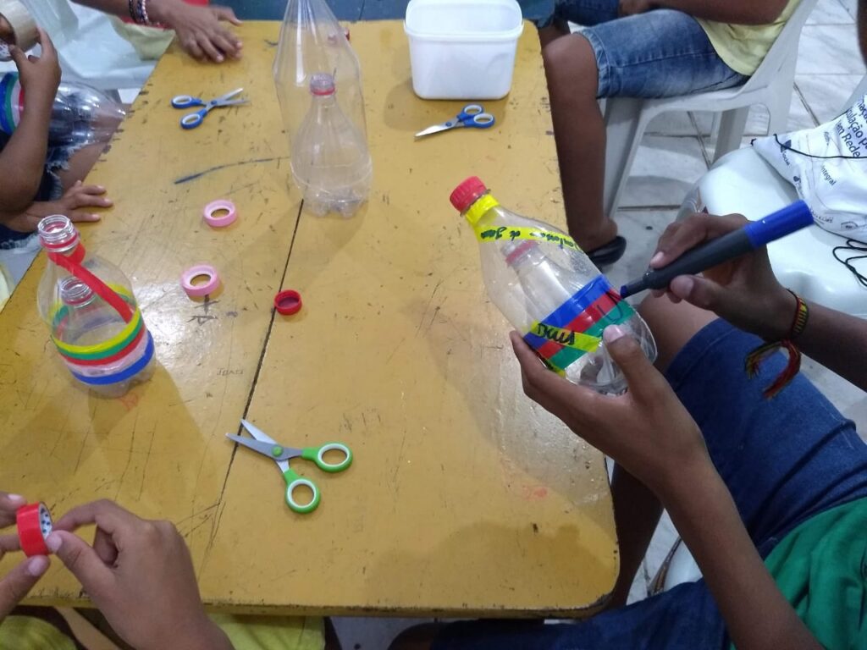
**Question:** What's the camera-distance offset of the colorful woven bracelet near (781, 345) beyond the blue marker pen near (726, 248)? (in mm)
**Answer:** 110 mm

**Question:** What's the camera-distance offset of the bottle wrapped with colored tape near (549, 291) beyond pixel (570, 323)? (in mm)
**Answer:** 92 mm

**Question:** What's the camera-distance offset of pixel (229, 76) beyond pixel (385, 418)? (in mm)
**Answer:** 322 mm

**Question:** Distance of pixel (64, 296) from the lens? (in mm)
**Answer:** 640 mm

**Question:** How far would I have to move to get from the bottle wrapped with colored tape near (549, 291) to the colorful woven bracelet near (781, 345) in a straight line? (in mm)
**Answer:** 201 mm

